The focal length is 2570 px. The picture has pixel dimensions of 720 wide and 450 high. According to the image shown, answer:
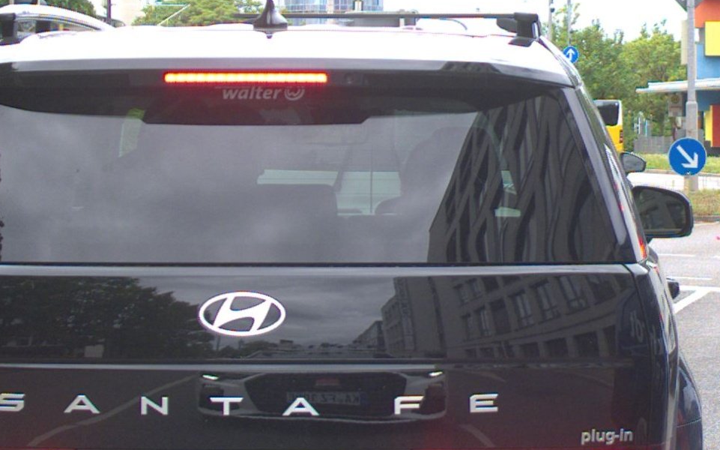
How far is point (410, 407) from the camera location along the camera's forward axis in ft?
15.8

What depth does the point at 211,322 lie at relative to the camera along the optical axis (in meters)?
4.78

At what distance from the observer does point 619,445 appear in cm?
491

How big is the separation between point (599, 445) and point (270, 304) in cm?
69

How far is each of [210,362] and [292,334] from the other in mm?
161

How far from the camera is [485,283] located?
4.90 metres

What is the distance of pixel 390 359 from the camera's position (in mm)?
4801

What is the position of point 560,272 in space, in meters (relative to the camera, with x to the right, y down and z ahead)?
(0.38, 0.09, 4.90)

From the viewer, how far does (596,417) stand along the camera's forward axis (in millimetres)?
4957

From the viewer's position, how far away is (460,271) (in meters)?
5.03

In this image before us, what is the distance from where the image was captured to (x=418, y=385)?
4990mm

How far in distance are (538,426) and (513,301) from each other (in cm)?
25

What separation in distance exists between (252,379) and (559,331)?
0.61 m

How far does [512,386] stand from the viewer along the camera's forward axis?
16.1ft

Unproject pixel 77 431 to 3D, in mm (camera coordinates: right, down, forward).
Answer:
(-536, 390, 4915)

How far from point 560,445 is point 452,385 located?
0.27 metres

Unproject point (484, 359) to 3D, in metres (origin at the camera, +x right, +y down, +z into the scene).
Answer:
(0.24, 0.25, 4.89)

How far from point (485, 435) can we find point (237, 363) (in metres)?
0.49
